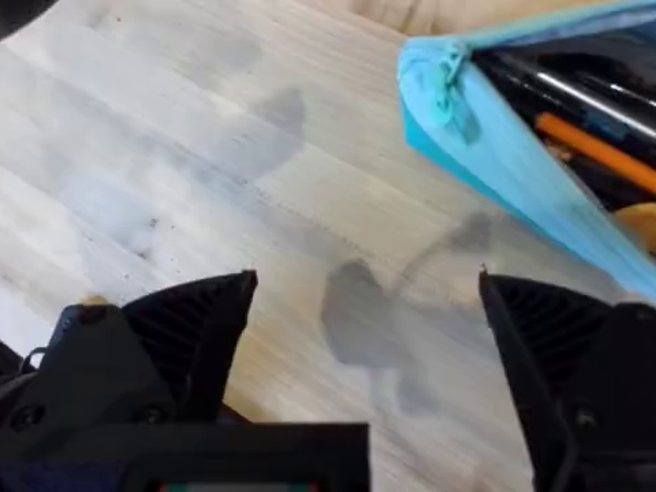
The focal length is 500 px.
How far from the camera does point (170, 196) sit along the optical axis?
38.8cm

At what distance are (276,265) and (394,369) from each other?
0.109 meters

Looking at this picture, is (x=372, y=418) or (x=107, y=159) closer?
(x=372, y=418)

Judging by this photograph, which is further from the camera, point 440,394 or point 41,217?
point 41,217

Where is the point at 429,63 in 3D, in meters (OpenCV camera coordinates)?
(0.051, -0.092, 0.248)

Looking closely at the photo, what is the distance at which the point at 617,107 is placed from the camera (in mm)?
244

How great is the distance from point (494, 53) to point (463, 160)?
59mm

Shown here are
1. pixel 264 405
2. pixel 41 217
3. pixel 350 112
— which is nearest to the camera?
pixel 350 112

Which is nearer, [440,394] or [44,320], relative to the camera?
[440,394]

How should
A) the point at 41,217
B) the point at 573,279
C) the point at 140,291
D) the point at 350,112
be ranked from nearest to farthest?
the point at 573,279, the point at 350,112, the point at 140,291, the point at 41,217

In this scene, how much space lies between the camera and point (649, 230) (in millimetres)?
247

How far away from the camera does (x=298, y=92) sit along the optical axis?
349 millimetres

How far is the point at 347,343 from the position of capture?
34.2cm

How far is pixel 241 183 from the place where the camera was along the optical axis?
1.203 feet

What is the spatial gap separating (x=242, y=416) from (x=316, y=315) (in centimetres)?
9.6

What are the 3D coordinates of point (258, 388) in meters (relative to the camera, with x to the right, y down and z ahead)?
(-0.049, 0.103, 0.366)

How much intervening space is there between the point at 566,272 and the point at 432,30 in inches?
6.84

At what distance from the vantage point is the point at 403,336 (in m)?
0.329

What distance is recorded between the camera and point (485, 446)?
31.4 cm

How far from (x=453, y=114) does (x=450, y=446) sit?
0.212 meters

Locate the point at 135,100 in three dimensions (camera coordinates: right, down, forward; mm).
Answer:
(-148, -113, 397)

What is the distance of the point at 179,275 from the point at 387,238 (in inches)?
6.43

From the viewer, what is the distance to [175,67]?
0.383 meters
